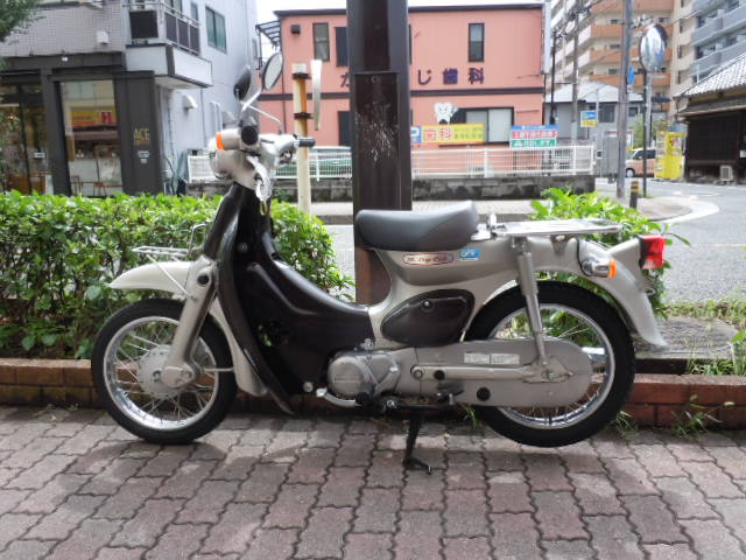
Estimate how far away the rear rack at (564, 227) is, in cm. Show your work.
Opposite edges: (490, 229), (621, 226)
Real size ~ 36.4 cm
Size in the image = sqrt((621 - 490)**2 + (229 - 226)**2) = 131 px
Focal length ~ 600 px
Depth = focal length * real size / size in the image = 600 * 36.4 / 131 = 166.7 cm
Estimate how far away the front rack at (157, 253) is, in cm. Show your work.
Opposite edges: (131, 251), (190, 252)
Real size ~ 18.0 cm
Size in the image = sqrt((190 - 131)**2 + (252 - 251)**2) = 59 px
Depth = focal length * real size / size in the image = 600 * 18.0 / 59 = 183.1 cm
